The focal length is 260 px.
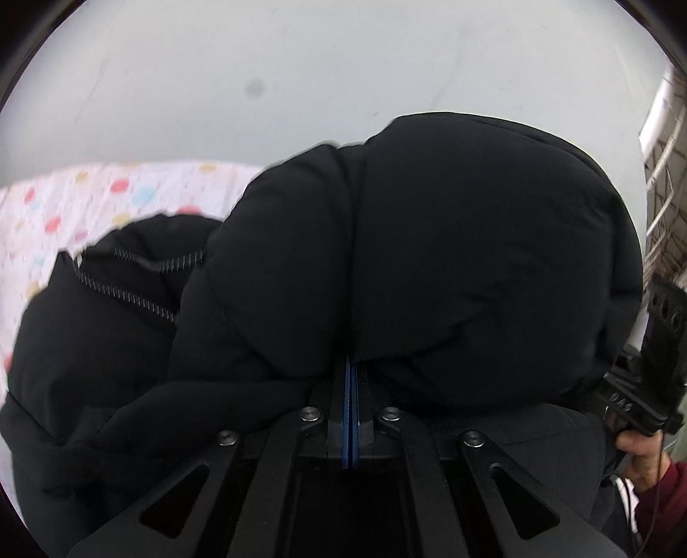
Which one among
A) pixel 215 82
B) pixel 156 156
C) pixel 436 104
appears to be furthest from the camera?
pixel 436 104

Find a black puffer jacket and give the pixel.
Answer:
(451, 266)

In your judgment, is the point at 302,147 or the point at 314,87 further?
the point at 302,147

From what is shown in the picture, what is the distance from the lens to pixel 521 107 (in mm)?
330

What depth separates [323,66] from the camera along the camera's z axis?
0.254 m

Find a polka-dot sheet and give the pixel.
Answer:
[86, 202]

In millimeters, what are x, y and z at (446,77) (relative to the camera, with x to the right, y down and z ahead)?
(151, -329, 287)

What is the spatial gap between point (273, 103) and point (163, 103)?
159 mm

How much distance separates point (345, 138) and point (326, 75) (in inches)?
4.22

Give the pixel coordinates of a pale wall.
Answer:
(301, 65)

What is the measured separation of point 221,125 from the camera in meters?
0.281

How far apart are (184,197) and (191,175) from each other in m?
0.036

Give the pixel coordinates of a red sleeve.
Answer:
[664,504]

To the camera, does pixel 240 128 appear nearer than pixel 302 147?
Yes

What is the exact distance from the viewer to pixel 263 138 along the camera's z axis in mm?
318

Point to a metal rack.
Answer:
(661, 172)

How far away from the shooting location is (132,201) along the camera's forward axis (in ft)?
0.558

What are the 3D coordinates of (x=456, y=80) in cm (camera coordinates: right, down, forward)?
(17.1, -33.3, 29.0)

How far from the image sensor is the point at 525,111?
0.337 metres

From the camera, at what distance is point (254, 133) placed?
1.009 feet

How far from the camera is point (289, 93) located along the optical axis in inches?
10.86

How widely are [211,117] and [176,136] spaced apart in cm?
5.8

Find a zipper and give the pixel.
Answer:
(127,296)
